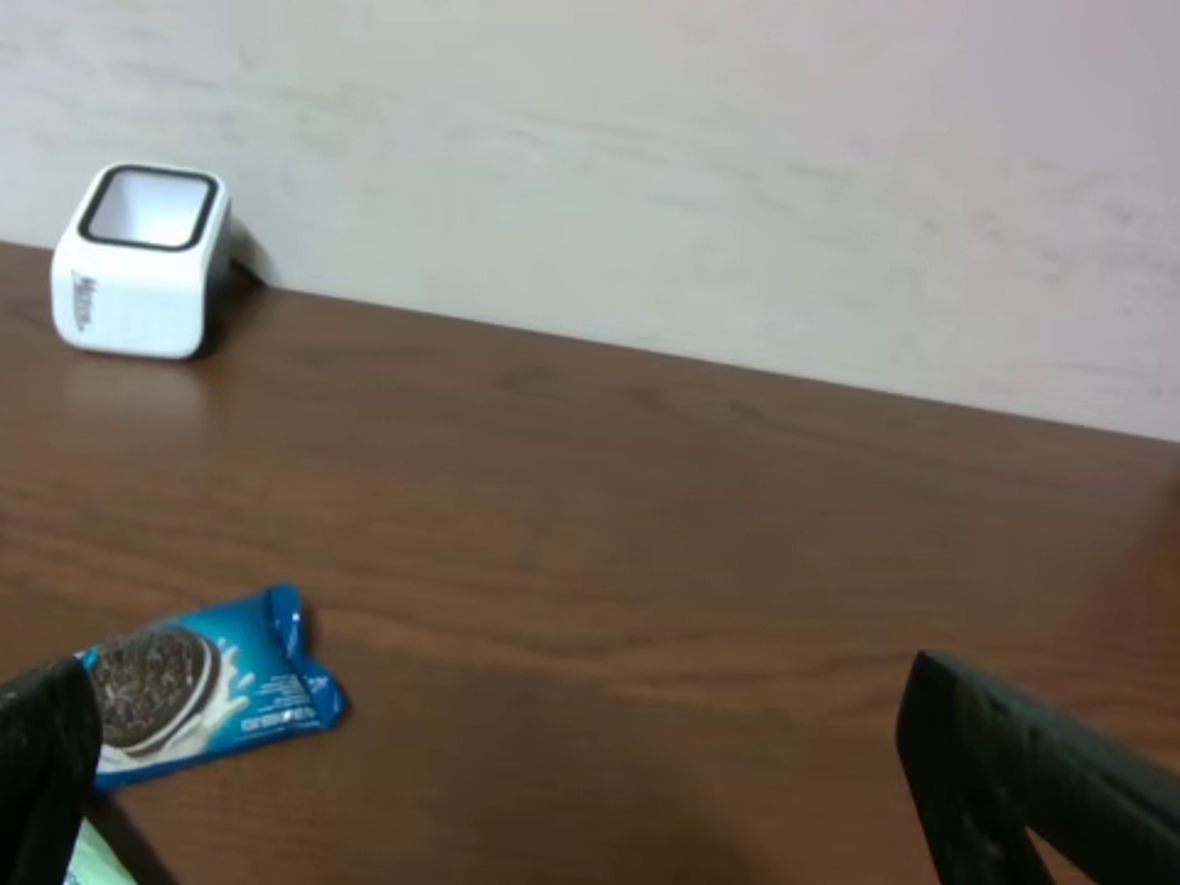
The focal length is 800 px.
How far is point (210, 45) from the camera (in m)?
0.530
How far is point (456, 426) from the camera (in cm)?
47.6
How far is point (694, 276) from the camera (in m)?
0.587
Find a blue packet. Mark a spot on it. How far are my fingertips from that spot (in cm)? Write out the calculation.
Where the fingertips would meet: at (485, 732), depth ≈ 9.5 cm
Blue packet: at (212, 687), depth ≈ 25.6 cm
Forward = object depth - fingertip depth = 25.6 - 9.5 = 16.1 cm
Right of the fingertips ≈ -8.8 cm
Down from the fingertips ≈ 4.5 cm
Distance = √(forward² + right² + down²) = √(16.1² + (-8.8)² + 4.5²) = 18.9 cm
